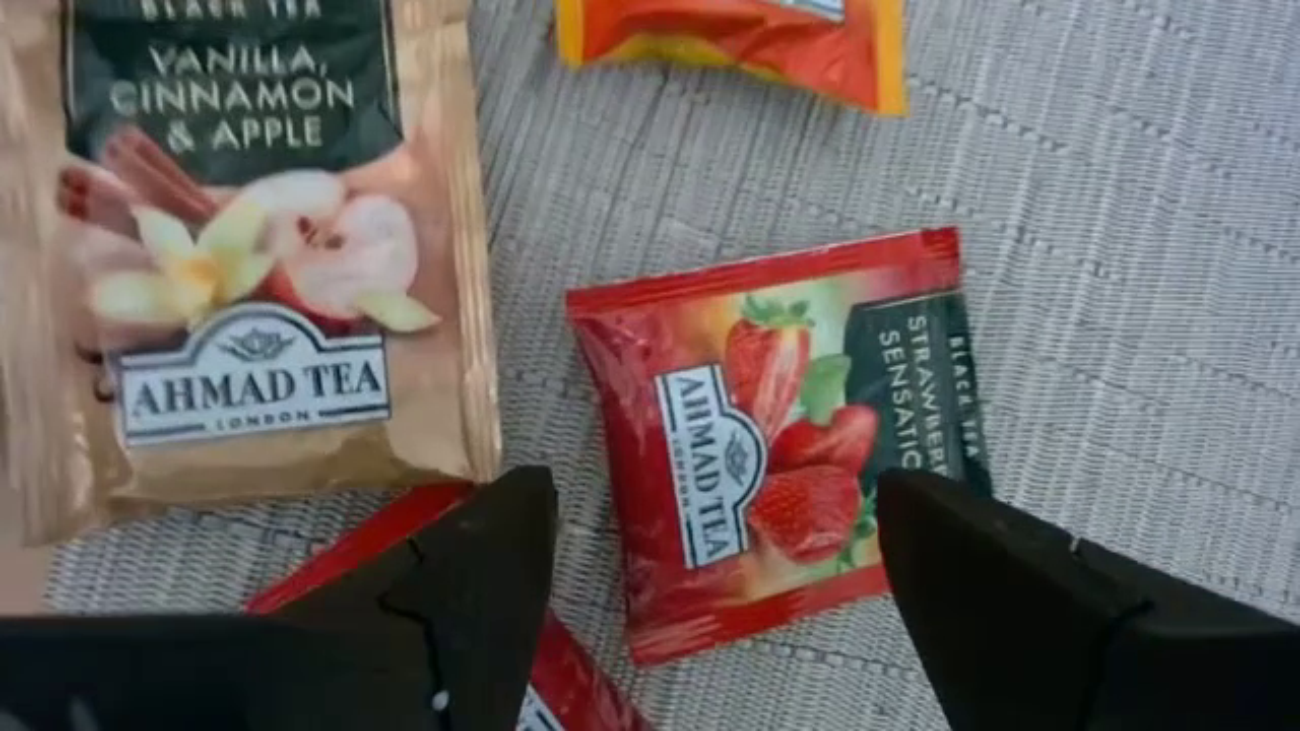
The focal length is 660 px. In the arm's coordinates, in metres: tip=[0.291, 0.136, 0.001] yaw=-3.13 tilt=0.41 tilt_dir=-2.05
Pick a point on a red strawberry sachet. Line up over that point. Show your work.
Red strawberry sachet: at (783, 435)
Spot straight below the gripper: (714, 477)
Offset right in the picture ≈ 0.012 m
Offset up in the picture ≈ 0.007 m
Picture right, in the arm's axes = (cos(yaw), sin(yaw)) = (cos(-3.13), sin(-3.13)) = (-1.000, -0.012)
Picture up, in the arm's axes = (-sin(yaw), cos(yaw)) = (0.012, -1.000)
Move = offset right × picture right + offset up × picture up = 0.012 × (-1.000, -0.012) + 0.007 × (0.012, -1.000) = (-0.012, -0.007) m
New position = tip + move = (0.291, 0.136) + (-0.012, -0.007) = (0.279, 0.129) m
Length of the move = √((-0.012)² + (-0.007)²) = 0.014 m
Lined up before moving (within 0.02 m)? 0.014 < 0.02, so yes
